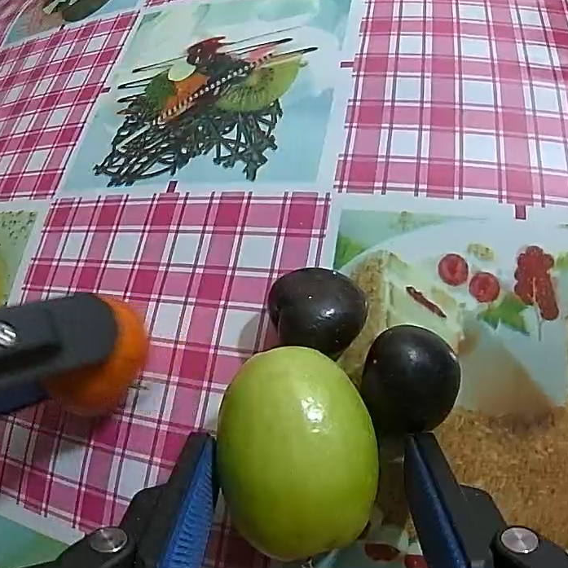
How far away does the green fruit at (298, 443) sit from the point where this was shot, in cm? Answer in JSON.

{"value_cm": 10.1}

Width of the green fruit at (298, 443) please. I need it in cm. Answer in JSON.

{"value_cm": 3.6}

